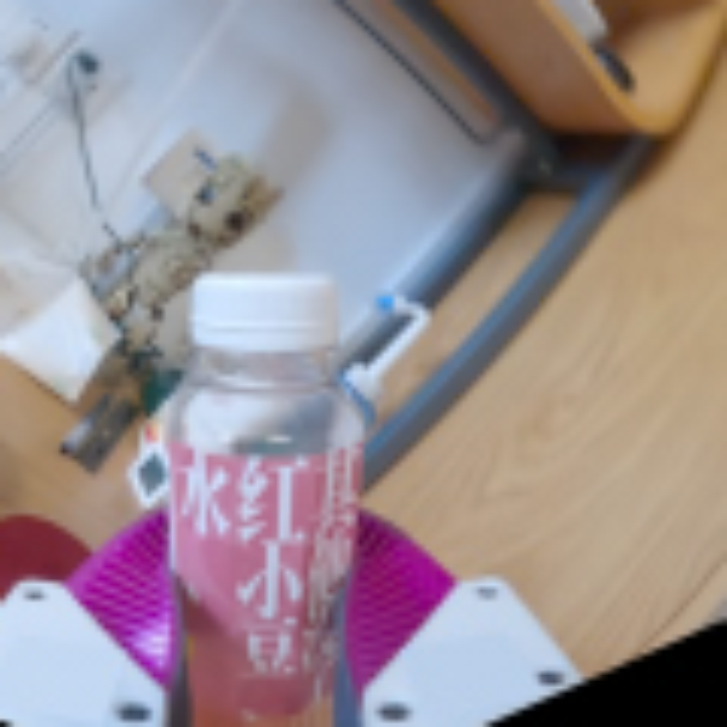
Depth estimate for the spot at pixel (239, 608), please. 0.109 m.
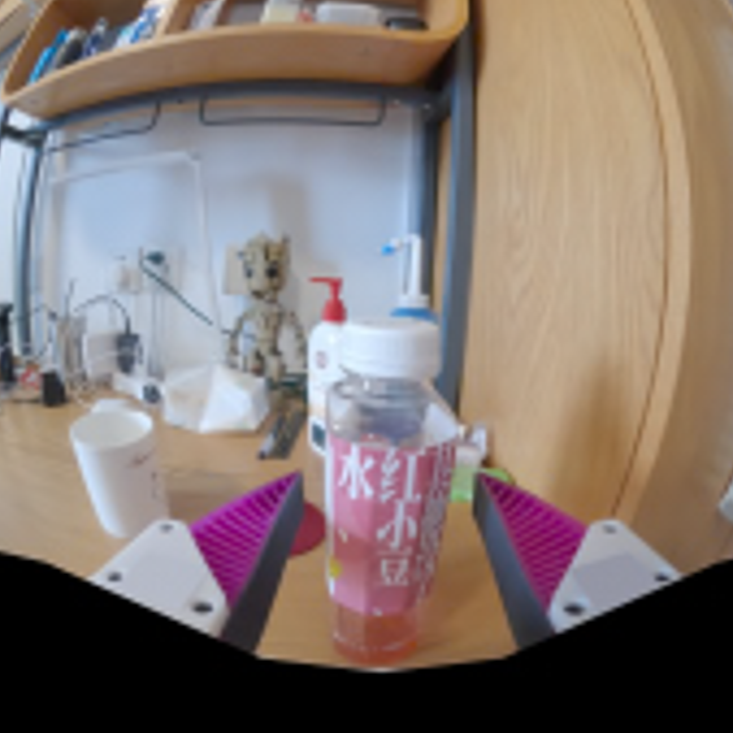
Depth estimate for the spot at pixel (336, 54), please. 0.374 m.
